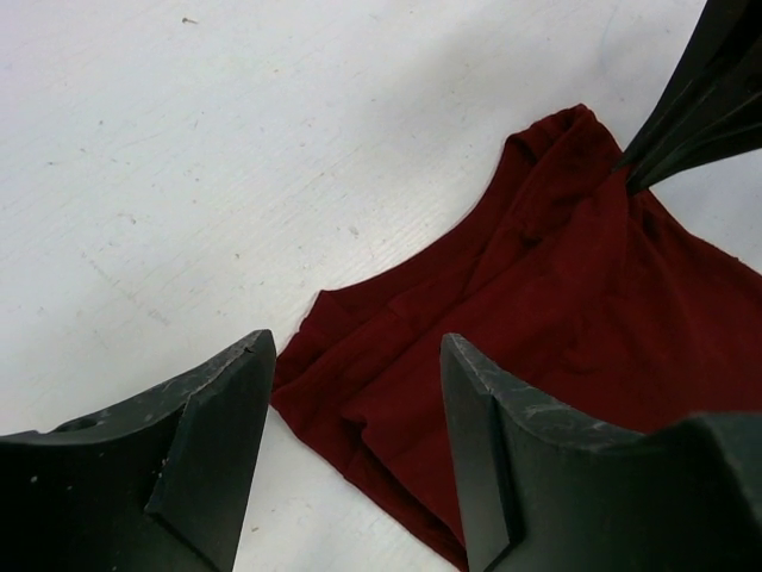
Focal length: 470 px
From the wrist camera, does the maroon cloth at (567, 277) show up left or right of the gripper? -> Right for the maroon cloth at (567, 277).
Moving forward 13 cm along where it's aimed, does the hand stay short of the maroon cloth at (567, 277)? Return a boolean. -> false
